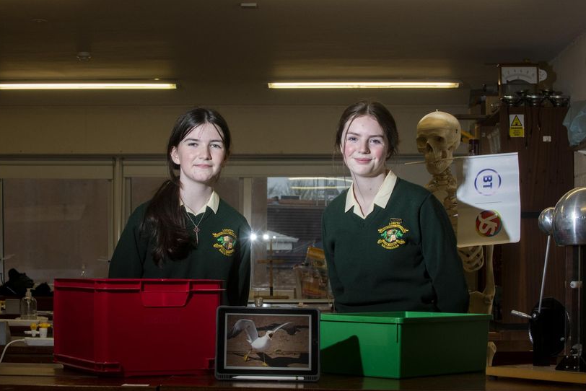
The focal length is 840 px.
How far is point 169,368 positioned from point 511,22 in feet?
16.4

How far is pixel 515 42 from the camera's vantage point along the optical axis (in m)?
6.86

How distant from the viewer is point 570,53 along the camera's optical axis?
22.9ft

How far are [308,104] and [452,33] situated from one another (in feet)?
10.6

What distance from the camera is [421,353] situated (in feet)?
6.30

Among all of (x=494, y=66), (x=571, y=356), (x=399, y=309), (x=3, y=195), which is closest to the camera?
(x=571, y=356)

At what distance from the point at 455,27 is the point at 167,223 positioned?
4392 millimetres

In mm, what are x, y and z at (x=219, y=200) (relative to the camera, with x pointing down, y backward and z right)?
(15, -2634, -231)

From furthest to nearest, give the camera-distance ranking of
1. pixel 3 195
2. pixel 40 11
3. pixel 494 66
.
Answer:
pixel 3 195, pixel 494 66, pixel 40 11

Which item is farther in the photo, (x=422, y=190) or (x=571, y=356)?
(x=422, y=190)

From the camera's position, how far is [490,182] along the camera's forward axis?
3592 millimetres

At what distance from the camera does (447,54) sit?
716 centimetres

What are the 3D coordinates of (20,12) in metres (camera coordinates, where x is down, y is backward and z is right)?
(-1.31, -6.02, -1.95)

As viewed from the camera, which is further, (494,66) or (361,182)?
(494,66)

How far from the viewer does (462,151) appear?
978cm

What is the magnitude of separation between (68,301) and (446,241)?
1.05 m

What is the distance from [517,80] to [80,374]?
5809mm

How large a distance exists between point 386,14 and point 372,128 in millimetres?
3767

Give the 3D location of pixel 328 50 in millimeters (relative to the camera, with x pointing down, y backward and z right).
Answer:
(-1213, -7020, 292)

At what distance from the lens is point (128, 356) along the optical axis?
1909mm

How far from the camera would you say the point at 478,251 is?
170 inches

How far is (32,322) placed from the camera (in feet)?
17.6

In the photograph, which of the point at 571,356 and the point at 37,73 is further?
the point at 37,73
